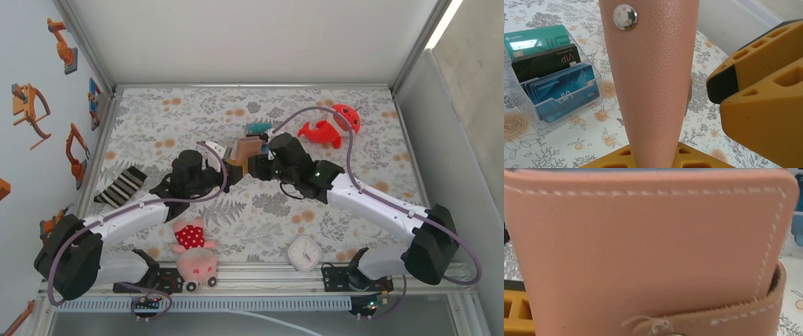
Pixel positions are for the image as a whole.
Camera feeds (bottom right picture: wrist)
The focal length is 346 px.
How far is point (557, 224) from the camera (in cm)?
8.1
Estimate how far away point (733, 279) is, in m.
0.09
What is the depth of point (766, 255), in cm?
8.7
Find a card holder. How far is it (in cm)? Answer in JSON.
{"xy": [650, 251], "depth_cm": 8.6}
